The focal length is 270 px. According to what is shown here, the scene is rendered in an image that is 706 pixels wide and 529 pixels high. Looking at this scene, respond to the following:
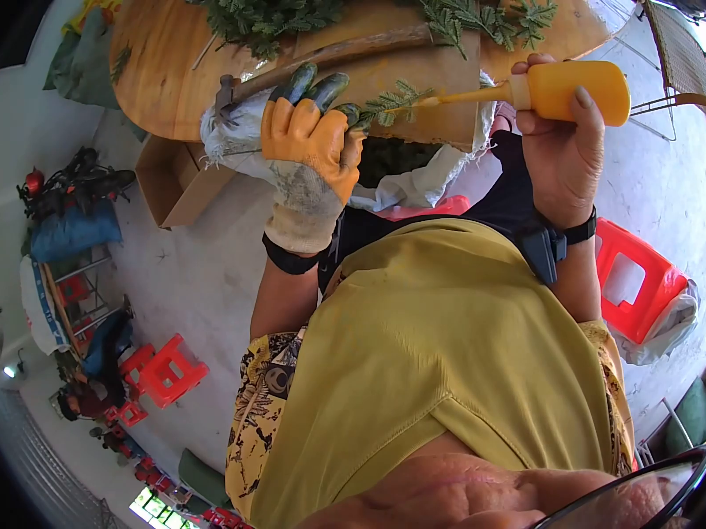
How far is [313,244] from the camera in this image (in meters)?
0.271

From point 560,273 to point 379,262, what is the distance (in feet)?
0.685

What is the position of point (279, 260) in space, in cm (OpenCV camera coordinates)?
(-8.0, -0.4, 29.1)

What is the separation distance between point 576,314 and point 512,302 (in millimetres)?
102

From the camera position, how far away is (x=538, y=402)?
0.149m

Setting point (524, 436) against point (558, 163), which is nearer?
point (524, 436)

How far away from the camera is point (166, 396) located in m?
1.431

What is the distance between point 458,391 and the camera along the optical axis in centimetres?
16.9

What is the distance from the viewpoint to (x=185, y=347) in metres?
1.762

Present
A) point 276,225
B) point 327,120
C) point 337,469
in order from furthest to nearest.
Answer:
1. point 276,225
2. point 327,120
3. point 337,469

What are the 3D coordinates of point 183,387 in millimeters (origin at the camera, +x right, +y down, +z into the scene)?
(-1348, 977, 1685)

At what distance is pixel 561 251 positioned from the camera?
0.657 feet

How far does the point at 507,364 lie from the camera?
17.9 cm

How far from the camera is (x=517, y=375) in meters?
0.169

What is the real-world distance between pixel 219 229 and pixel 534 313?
1.496m

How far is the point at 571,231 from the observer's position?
7.52 inches

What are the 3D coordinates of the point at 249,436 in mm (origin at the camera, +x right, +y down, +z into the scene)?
(-94, 154, 195)

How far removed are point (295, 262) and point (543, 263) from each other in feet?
0.820

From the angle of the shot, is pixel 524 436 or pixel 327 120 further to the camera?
pixel 327 120

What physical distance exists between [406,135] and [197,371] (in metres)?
2.223

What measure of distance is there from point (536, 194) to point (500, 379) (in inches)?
6.81

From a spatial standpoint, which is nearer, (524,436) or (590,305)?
(524,436)

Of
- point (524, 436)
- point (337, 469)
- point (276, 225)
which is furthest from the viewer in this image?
point (276, 225)
